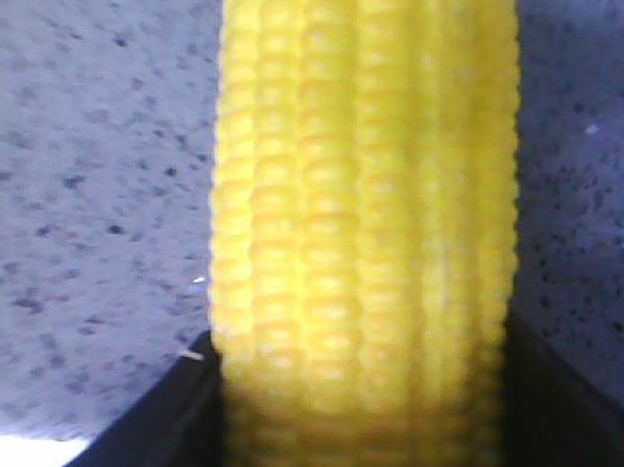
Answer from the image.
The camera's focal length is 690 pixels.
Question: how far is it the point at [619, 181] to the point at [242, 38]
Measure in millimeters. Tell me briefly.
Answer: They're about 93 mm apart.

Question: How much distance separates the camera from the point at [569, 395], in millimeters? Tell me briefly.
Answer: Its depth is about 82 mm.

Question: Need depth of the point at [257, 92] from the camera. Measure in millimeters. Tell me briefly.
Answer: 97 mm from the camera.

Question: Which one is more distant from the lens: the point at [308, 267] or the point at [565, 130]? Tell me briefly.
Answer: The point at [565, 130] is farther.

Question: Distance of the point at [242, 38] from the lens, in millimeters? Tell me briefly.
Answer: 101 mm from the camera.

Question: Which is nearer to the camera, would you say: the point at [383, 373] or the point at [619, 181]? Tell me briefly.
Answer: It looks like the point at [383, 373] is nearer.

Question: how far between the point at [257, 92] and the point at [383, 373]
Measure in millimeters. Tell me briefly.
Answer: That's roughly 42 mm.

